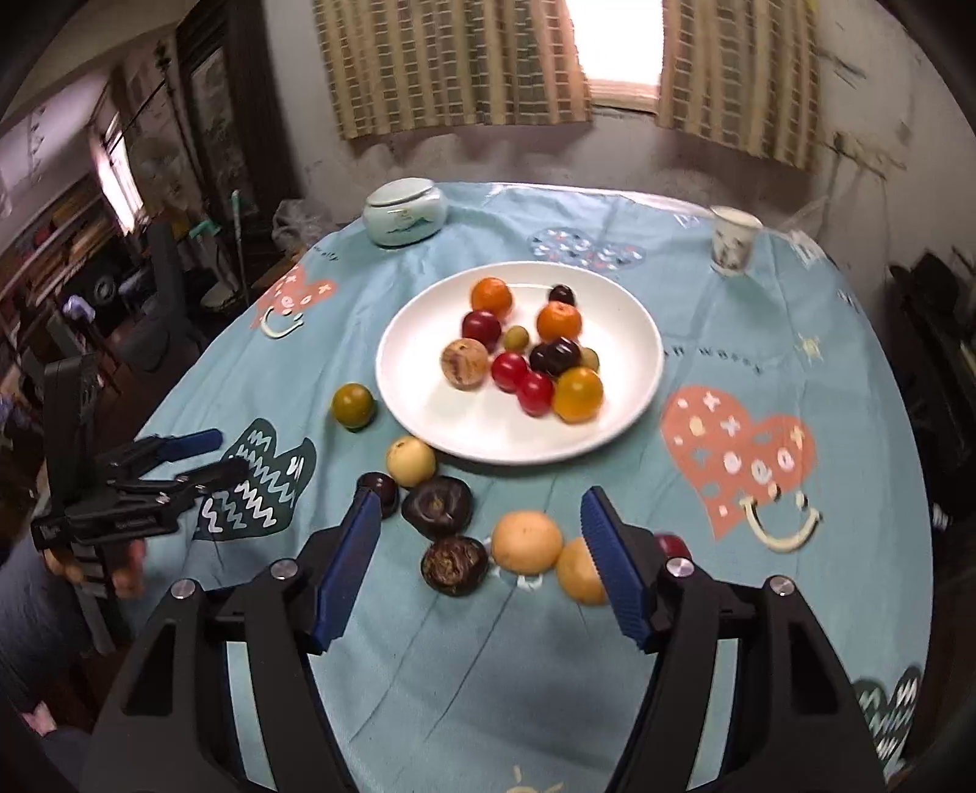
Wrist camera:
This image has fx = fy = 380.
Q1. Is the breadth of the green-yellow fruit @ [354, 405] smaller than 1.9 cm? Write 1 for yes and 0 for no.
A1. 0

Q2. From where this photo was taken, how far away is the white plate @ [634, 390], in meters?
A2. 0.290 m

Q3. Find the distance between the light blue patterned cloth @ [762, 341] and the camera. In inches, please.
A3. 12.8 in

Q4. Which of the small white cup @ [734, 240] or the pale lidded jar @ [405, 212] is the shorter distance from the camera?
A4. the small white cup

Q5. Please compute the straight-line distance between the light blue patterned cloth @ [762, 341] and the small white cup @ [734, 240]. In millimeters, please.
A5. 152 mm

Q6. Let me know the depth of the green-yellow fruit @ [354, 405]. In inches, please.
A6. 12.1 in

